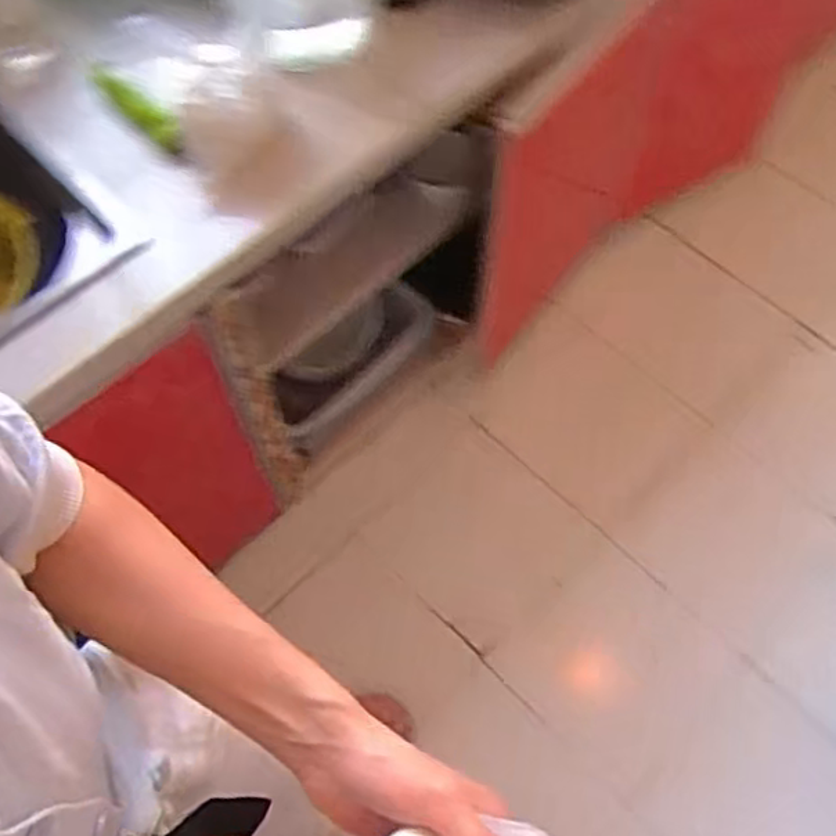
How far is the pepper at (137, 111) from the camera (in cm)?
85.1
